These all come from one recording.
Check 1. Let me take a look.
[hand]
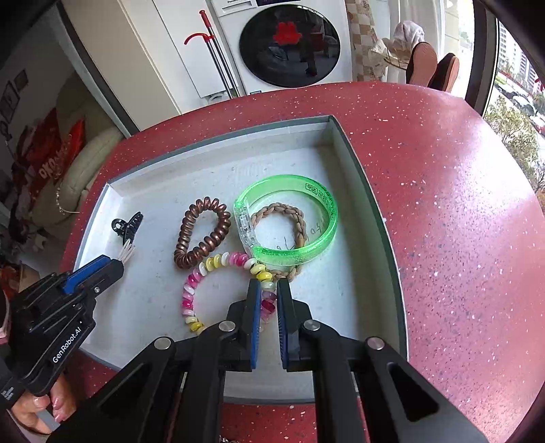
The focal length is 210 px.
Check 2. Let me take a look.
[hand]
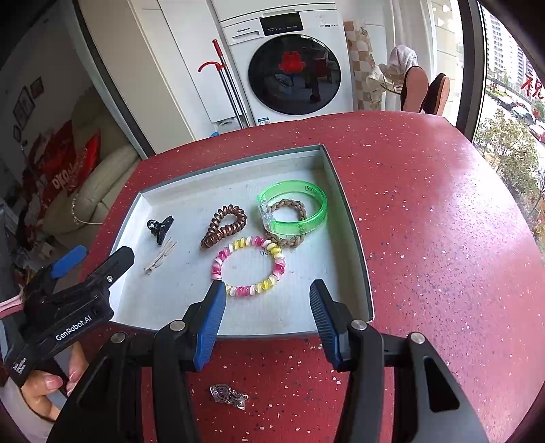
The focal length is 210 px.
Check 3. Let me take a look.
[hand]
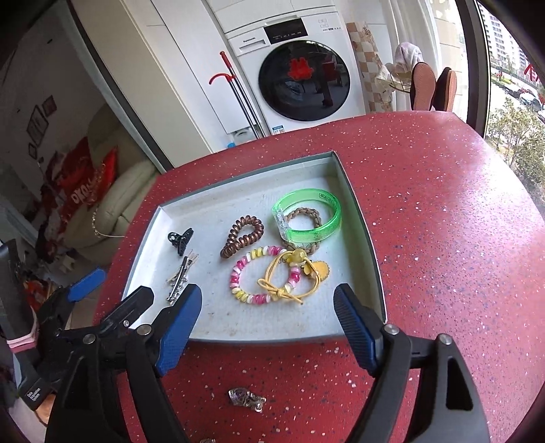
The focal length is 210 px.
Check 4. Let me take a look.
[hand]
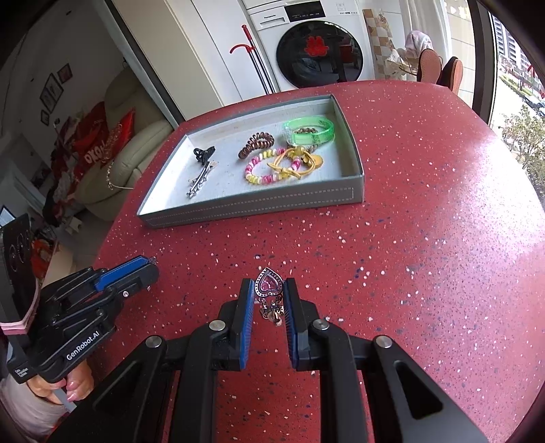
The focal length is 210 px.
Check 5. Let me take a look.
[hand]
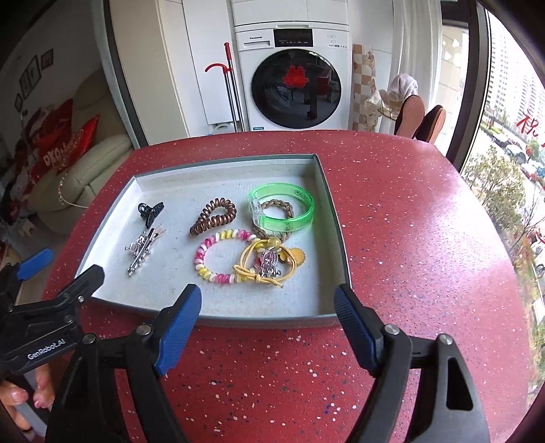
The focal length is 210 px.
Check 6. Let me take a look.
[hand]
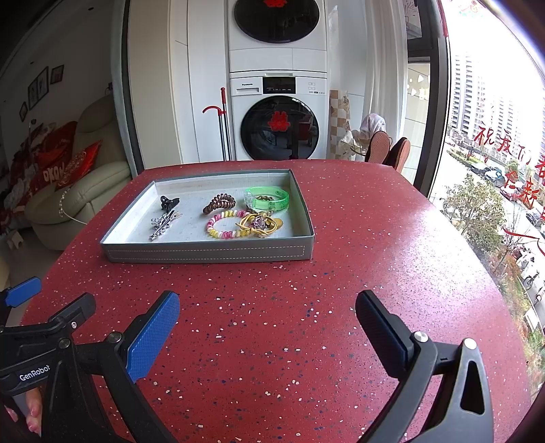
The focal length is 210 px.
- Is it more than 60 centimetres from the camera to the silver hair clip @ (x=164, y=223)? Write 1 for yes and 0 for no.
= 0
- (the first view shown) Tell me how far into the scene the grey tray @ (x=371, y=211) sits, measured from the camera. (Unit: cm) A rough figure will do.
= 12
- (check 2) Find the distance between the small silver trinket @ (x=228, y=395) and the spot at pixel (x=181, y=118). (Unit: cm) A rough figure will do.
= 105
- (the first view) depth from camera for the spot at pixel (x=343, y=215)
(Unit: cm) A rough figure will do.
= 15
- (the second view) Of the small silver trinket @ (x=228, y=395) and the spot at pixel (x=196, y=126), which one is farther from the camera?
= spot at pixel (x=196, y=126)
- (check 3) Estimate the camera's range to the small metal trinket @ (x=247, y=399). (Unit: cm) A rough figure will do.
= 14
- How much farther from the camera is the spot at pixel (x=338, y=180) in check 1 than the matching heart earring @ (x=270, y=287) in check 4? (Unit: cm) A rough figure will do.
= 4
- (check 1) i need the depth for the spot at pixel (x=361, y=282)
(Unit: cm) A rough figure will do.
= 13
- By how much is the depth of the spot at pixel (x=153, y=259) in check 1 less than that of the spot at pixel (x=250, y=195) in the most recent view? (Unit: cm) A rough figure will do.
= 15
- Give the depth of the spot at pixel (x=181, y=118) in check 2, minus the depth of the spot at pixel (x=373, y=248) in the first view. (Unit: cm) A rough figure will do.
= 72
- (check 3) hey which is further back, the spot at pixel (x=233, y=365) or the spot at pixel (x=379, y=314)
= spot at pixel (x=233, y=365)
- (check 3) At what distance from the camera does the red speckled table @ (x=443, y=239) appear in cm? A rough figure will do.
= 16
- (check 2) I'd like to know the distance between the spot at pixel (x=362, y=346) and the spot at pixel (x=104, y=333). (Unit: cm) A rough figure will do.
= 31
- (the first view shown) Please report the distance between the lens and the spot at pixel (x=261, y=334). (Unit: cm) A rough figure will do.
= 13
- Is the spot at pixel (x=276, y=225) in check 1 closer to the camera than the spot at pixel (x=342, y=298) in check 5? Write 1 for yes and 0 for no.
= 0
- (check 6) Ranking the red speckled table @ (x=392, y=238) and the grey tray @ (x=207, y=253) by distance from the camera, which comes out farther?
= red speckled table
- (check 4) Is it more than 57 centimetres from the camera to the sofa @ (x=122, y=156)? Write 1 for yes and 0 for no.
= 1
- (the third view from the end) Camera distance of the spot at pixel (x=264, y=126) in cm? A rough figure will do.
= 34
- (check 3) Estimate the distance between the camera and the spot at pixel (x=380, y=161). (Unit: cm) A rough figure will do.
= 26
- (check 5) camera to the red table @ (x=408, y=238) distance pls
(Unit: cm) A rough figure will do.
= 21
